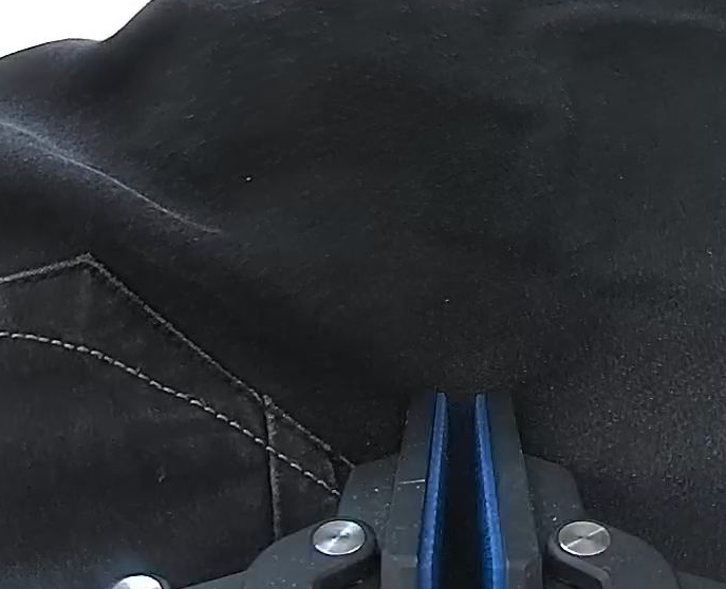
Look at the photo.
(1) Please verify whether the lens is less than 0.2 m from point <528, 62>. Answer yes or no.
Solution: Yes
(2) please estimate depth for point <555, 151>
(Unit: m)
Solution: ~0.146 m
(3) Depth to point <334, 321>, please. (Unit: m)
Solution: ~0.136 m
